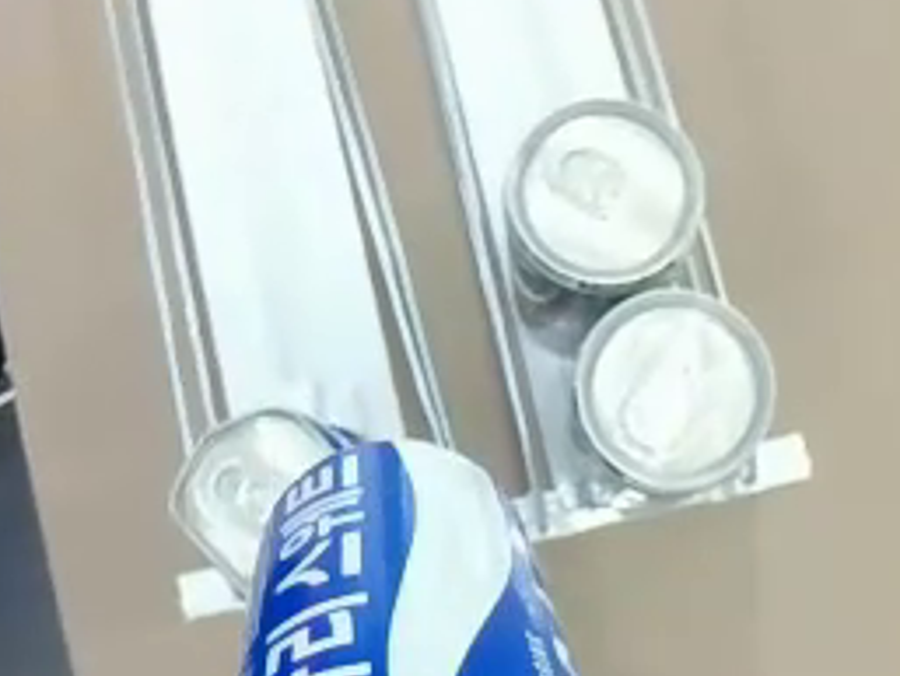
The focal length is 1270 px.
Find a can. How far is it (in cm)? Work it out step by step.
Location: (677, 373)
Edges: (675, 292), (675, 495)
Span in pixels = 495 - 292 = 203 px
Real span ≈ 5.5 cm
Distance = focal length · real span / span in pixels = 1270 · 5.5 / 203 = 34.4 cm
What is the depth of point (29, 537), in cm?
147.6
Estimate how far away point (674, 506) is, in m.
0.476
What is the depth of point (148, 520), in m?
0.503
